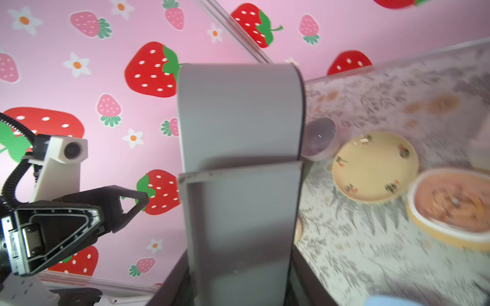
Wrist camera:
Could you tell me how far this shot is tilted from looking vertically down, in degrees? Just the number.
62
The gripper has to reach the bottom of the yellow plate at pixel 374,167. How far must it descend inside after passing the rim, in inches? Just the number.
0.5
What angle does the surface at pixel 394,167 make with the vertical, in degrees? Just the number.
86
